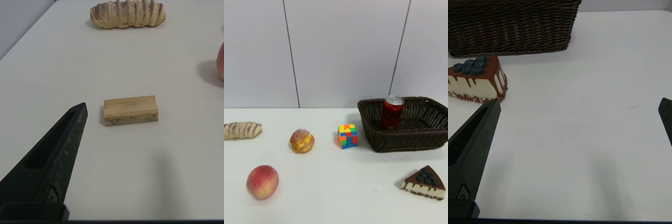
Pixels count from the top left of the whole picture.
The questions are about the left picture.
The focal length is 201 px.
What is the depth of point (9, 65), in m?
0.328
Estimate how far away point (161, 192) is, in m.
0.178
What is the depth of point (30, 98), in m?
0.271
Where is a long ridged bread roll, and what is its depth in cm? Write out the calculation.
Location: (127, 14)
Edges: (90, 14), (165, 13)
Apparent size = √((165 − 90)² + (14 − 13)²) = 75 px
True size ≈ 15.2 cm
Depth = focal length × true size / apparent size = 201 × 15.2 / 75 = 40.7 cm
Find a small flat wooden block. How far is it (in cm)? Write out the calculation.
Location: (130, 110)
Edges: (103, 113), (157, 108)
Apparent size = √((157 − 103)² + (113 − 108)²) = 54 px
True size ≈ 6.1 cm
Depth = focal length × true size / apparent size = 201 × 6.1 / 54 = 22.7 cm
